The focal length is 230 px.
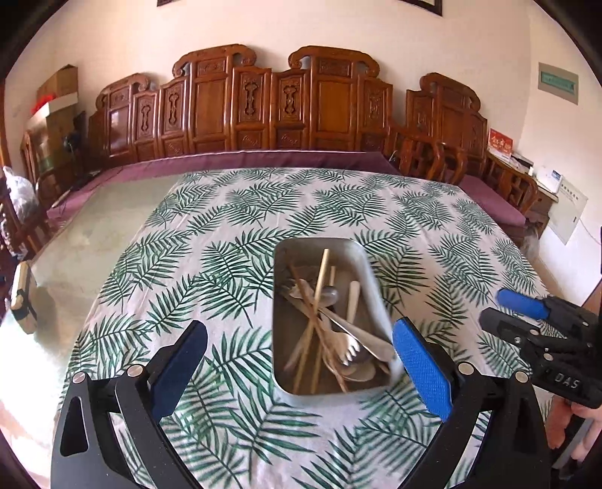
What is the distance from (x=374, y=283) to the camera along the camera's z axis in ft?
0.871

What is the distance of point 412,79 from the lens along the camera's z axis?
1.001m

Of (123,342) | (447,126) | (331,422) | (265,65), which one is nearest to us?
(331,422)

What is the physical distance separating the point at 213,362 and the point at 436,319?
302 millimetres

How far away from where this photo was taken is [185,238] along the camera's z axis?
0.397 metres

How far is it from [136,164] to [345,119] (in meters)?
1.307

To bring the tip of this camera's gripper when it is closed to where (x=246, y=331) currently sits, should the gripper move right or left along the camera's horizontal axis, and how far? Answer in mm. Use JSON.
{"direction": "left", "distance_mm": 66}

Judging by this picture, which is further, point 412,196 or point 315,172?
point 315,172

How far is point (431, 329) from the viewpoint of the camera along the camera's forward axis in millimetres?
273

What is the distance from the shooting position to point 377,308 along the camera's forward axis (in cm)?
25.5

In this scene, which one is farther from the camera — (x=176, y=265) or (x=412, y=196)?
(x=412, y=196)

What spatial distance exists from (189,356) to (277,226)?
0.357 meters

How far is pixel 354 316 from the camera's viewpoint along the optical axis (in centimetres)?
28.7

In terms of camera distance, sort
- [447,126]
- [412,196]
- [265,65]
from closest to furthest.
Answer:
[412,196]
[265,65]
[447,126]

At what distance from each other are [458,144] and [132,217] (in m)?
1.755

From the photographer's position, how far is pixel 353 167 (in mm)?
996

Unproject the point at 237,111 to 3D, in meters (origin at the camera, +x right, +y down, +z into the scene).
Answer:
(-0.352, -0.812, 1.083)

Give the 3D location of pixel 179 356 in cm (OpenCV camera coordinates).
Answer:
(-5.2, 4.3, 8.3)

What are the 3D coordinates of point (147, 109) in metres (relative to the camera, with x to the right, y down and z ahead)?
(-0.971, -0.930, 1.006)

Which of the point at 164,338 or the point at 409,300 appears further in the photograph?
the point at 409,300

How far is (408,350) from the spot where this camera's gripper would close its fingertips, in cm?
6.3

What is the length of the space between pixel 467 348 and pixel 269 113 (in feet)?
4.326

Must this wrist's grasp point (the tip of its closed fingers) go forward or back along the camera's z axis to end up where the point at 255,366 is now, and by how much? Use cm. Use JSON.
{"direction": "forward", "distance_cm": 10.3}

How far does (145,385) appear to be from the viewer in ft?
0.199

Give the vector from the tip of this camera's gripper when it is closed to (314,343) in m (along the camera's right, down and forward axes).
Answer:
(0.016, 0.065, 0.120)

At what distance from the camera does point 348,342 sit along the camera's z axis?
222mm

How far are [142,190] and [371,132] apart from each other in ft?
3.907
